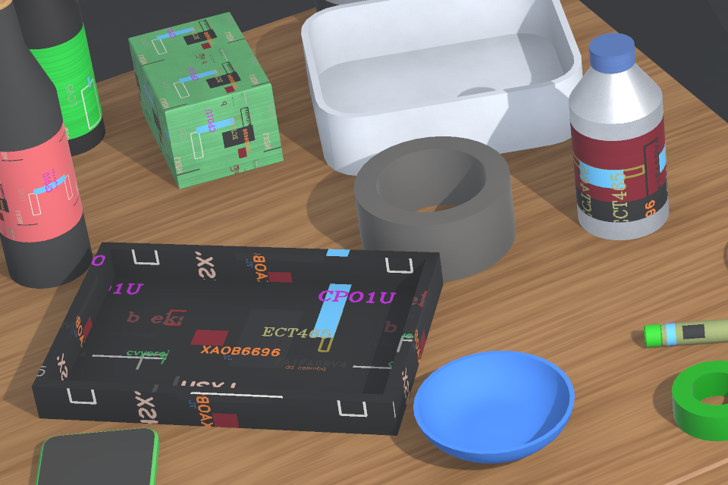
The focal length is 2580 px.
Operator: How distant is pixel (575, 33) from the box seen at (206, 100)? [metres] Answer in a sentence.
Robot: distance from the box seen at (206, 100) to pixel (575, 33) is roughly 0.32 metres
Operator: I need to know: is the box seen at (206, 100) over 1.3 metres from the camera? True or false?
Robot: true
Operator: Which one's nearer, the bowl seen at (494, 406) or the bin seen at (439, 74)? Answer in a sentence.
Robot: Of the two, the bowl seen at (494, 406) and the bin seen at (439, 74), the one nearest the camera is the bowl.
Operator: Estimate depth: the bottle seen at (618, 144). [metres] Answer in a sentence.
Robot: The bottle seen at (618, 144) lies at roughly 1.72 metres from the camera.
Operator: Camera-to-pixel (575, 33) range? [metres] Answer in a sentence.
Robot: The distance from the camera to pixel (575, 33) is 1.99 metres.
